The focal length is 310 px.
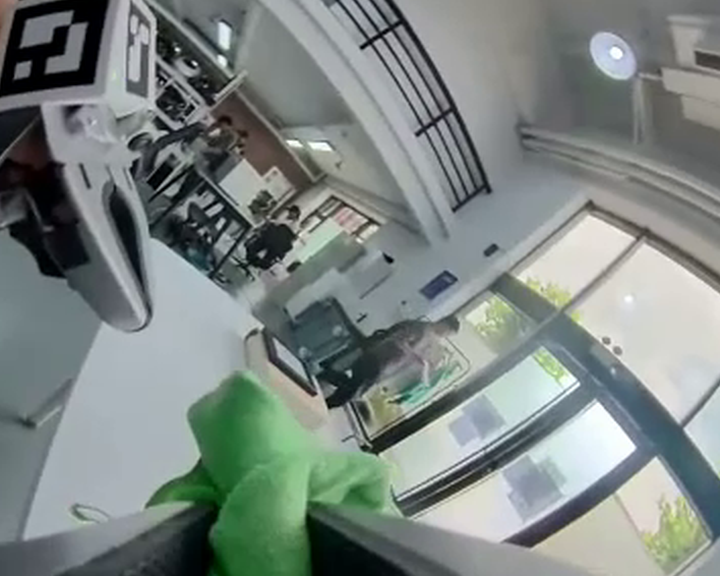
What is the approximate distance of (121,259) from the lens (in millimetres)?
137

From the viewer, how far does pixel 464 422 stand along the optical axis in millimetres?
3136

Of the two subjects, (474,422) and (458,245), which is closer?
(474,422)

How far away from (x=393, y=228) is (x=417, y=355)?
2770 millimetres

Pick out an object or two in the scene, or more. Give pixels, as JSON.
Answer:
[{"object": "bunched green cloth", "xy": [253, 564]}]

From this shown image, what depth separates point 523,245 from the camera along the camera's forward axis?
158.19 inches

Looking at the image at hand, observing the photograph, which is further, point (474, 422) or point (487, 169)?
point (487, 169)

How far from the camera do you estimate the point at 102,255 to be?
120mm

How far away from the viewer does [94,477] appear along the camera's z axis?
151 millimetres

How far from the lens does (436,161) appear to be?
4440mm

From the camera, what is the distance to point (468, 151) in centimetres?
452.9

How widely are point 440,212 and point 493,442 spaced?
2.962 meters

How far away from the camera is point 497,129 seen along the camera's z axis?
4578mm

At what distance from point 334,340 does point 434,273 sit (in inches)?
65.88

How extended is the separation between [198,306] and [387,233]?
5139mm

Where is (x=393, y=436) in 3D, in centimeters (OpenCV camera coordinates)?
(44.9, 164.2, 330.4)

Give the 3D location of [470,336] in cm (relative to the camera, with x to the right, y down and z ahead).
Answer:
(135.4, 55.3, 381.0)
